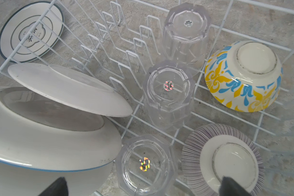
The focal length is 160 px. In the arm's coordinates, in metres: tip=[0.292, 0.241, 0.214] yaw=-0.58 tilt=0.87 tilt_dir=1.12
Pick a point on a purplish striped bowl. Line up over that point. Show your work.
Purplish striped bowl: pixel (222, 164)
Going straight down, the gripper lands at: (154, 177)
Offset right in the picture ≈ 0.082 m
Offset up in the picture ≈ 0.012 m
Picture right, in the arm's axes = (cos(yaw), sin(yaw)) = (cos(-0.58), sin(-0.58)) = (0.836, -0.548)
Picture up, in the arm's axes = (-sin(yaw), cos(yaw)) = (0.548, 0.836)
Move = offset right * picture right + offset up * picture up = 0.082 * (0.836, -0.548) + 0.012 * (0.548, 0.836) = (0.075, -0.035) m
Goal = tip + move = (0.292, 0.241) + (0.075, -0.035) = (0.367, 0.206) m
Length of the move = sqrt(0.075^2 + (-0.035)^2) = 0.083 m
Lined up to begin with (within 0.02 m)? 0.083 >= 0.02, so no
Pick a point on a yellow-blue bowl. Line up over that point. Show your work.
Yellow-blue bowl: pixel (243, 77)
Going straight down, the gripper lands at: (154, 177)
Offset right in the picture ≈ 0.131 m
Offset up in the picture ≈ 0.122 m
Picture right, in the arm's axes = (cos(yaw), sin(yaw)) = (cos(-0.58), sin(-0.58)) = (0.836, -0.548)
Picture up, in the arm's axes = (-sin(yaw), cos(yaw)) = (0.548, 0.836)
Move = offset right * picture right + offset up * picture up = 0.131 * (0.836, -0.548) + 0.122 * (0.548, 0.836) = (0.176, 0.030) m
Goal = tip + move = (0.292, 0.241) + (0.176, 0.030) = (0.468, 0.271) m
Length of the move = sqrt(0.176^2 + 0.030^2) = 0.179 m
Lined up to begin with (within 0.02 m)? 0.179 >= 0.02, so no
